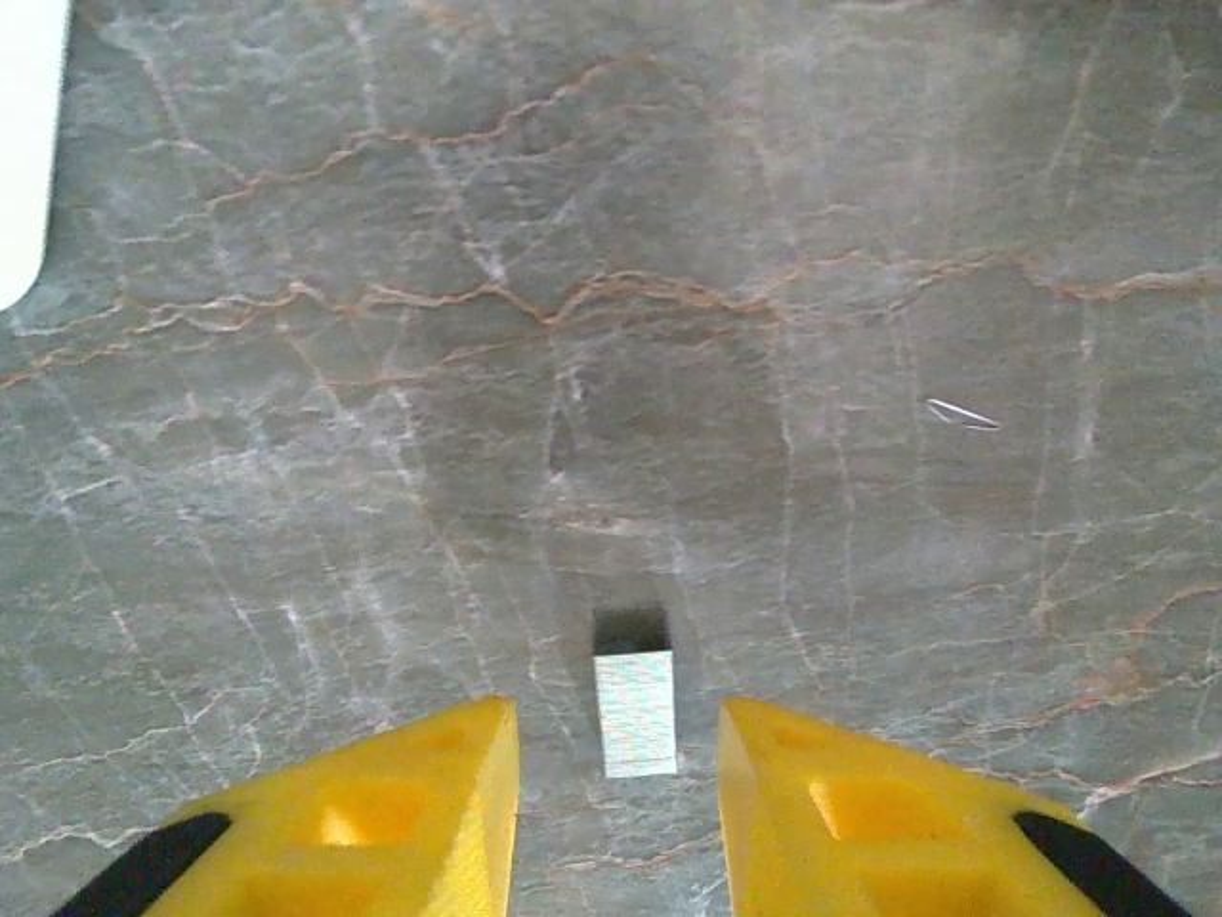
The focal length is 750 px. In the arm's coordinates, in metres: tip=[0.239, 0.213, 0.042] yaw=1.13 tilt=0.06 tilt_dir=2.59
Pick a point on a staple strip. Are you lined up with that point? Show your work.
Staple strip: at (634, 711)
Spot straight below the gripper: (619, 605)
Offset right in the image ≈ 0.003 m
Offset up in the image ≈ -0.018 m
Image right, in the arm's axes = (cos(yaw), sin(yaw)) = (cos(1.13), sin(1.13)) = (0.427, 0.904)
Image up, in the arm's axes = (-sin(yaw), cos(yaw)) = (-0.904, 0.427)
Move = offset right × image right + offset up × image up = 0.003 × (0.427, 0.904) + (-0.018) × (-0.904, 0.427) = (0.018, -0.005) m
Target = tip + move = (0.239, 0.213) + (0.018, -0.005) = (0.257, 0.208) m
Length of the move = √(0.018² + (-0.005)²) = 0.019 m
Lined up (within 0.02 m)? 0.019 < 0.02, so yes
